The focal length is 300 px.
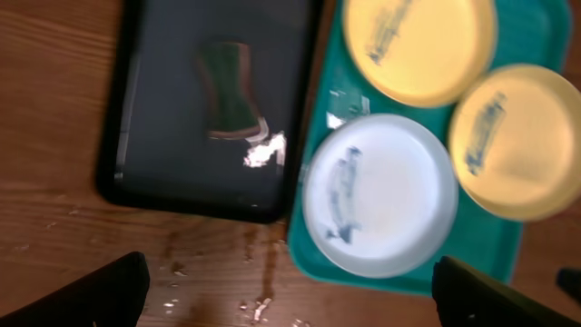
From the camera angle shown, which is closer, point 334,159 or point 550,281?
point 334,159

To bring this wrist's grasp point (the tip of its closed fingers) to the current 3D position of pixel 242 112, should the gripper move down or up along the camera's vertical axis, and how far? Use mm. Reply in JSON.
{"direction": "up", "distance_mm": 90}

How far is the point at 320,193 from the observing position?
1.126 feet

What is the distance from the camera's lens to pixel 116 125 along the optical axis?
299 millimetres

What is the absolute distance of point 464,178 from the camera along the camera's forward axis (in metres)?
0.373

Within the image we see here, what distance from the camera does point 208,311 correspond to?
0.333m

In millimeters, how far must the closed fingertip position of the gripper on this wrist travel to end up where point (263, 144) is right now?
240

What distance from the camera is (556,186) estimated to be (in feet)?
1.231

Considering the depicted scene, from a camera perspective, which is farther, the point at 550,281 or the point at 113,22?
the point at 550,281

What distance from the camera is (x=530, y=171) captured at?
383 mm

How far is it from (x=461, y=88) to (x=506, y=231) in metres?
0.200

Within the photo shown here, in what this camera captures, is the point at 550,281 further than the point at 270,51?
Yes

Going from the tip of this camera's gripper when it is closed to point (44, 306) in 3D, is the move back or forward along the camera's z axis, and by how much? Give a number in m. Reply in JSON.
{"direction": "back", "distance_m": 0.035}

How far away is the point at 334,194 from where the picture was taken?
34.6 cm

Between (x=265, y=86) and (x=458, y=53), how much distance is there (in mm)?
244

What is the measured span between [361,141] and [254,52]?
0.156 metres

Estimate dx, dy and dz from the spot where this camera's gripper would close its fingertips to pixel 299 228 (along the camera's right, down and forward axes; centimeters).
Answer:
(0.9, 4.1, 24.7)

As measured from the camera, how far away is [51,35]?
287mm

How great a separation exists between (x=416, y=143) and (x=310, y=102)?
0.136m

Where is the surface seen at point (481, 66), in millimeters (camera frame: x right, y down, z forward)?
(228, -118, 352)

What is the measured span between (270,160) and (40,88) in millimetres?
239

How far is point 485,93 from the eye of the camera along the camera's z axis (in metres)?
0.359

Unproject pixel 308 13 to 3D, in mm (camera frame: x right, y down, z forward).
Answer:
(18, -167, 325)

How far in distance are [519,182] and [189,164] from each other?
1.359ft

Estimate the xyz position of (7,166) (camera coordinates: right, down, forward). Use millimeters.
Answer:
(-280, 2, 287)
